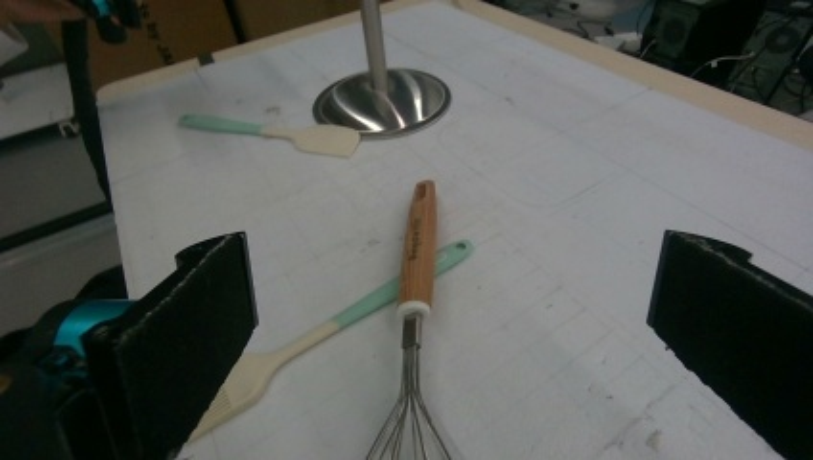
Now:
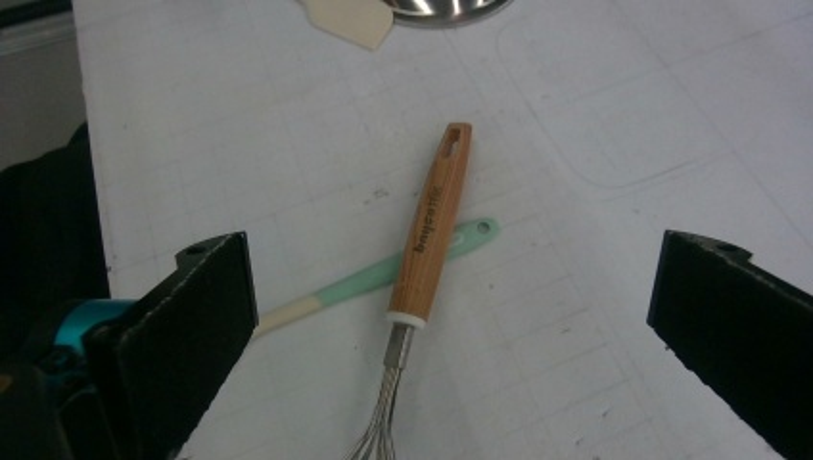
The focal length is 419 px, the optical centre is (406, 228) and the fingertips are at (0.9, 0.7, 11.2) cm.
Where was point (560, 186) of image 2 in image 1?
[512, 212]
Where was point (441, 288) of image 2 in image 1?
[438, 294]
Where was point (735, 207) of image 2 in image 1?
[646, 202]
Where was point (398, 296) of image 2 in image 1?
[404, 292]
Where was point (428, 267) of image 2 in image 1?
[423, 268]
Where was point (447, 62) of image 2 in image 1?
[406, 155]
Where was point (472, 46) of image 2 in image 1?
[422, 144]
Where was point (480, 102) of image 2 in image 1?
[436, 174]
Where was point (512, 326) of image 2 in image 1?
[505, 312]
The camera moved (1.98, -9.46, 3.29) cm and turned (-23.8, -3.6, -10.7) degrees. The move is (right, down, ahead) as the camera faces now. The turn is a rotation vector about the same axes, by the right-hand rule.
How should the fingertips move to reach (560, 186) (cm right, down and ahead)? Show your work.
Match in image 1: (512, 212)
Lens distortion: small
With the camera's turn undone = (512, 212) rotated by (23.8, 3.6, 10.7) degrees = (572, 49)
Shift in y = 49 − 186 = -137 px
Pixels from centre = 49 − 228 = -179 px
Depth = (focal length × move down − pixels from centre × move ahead) / shift = (419 × (-9.46) − (-179) × 3.29) / (-137) = (-3963.74 − (-588.91)) / (-137) = -3374.83 / (-137) = 24.6 cm
Right of the camera = (x − centre x) × depth / focal length = (560 − 406) × 24.6 / 419 = 9.0 cm
Down from the camera = (y − centre y) × depth / focal length = (186 − 228) × 24.6 / 419 = -2.5 cm
Offset = (right, down, depth) − fingertips = (9.0, -2.5, 24.6) − (0.9, 0.7, 11.2) = (8.1, -3.2, 13.4) cm
Would the fingertips close on that exact spot? no
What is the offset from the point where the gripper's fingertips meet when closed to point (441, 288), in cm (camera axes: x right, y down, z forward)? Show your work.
Match in image 1: (438, 294)
Lens distortion: small
With the camera's turn undone = (438, 294) rotated by (23.8, 3.6, 10.7) degrees = (469, 125)
Shift in y = 125 − 288 = -163 px
Pixels from centre = 125 − 228 = -103 px
Depth = (focal length × move down − pixels from centre × move ahead) / shift = (419 × (-9.46) − (-103) × 3.29) / (-163) = (-3963.74 − (-338.87)) / (-163) = -3624.87 / (-163) = 22.2 cm
Right of the camera = (x − centre x) × depth / focal length = (441 − 406) × 22.2 / 419 = 1.9 cm
Down from the camera = (y − centre y) × depth / focal length = (288 − 228) × 22.2 / 419 = 3.2 cm
Offset = (right, down, depth) − fingertips = (1.9, 3.2, 22.2) − (0.9, 0.7, 11.2) = (1.0, 2.5, 11.0) cm
Would the fingertips close on that exact spot? no
